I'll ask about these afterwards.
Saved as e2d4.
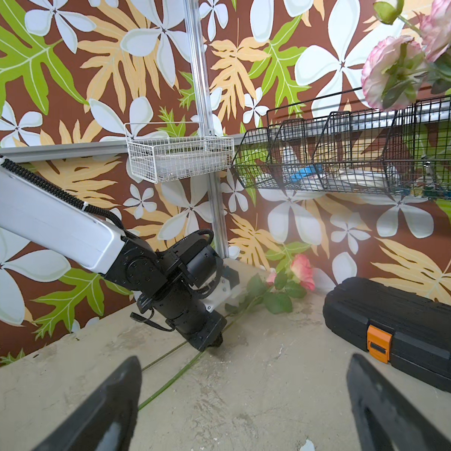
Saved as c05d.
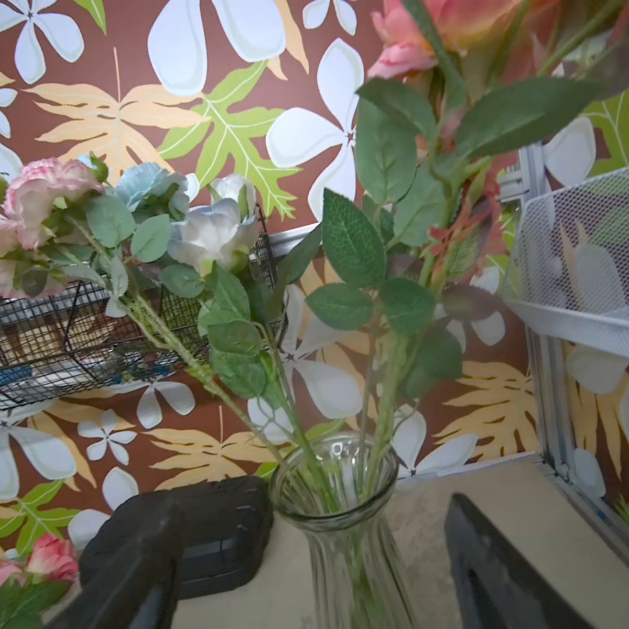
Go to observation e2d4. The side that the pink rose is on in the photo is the right.
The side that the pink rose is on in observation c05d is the left.
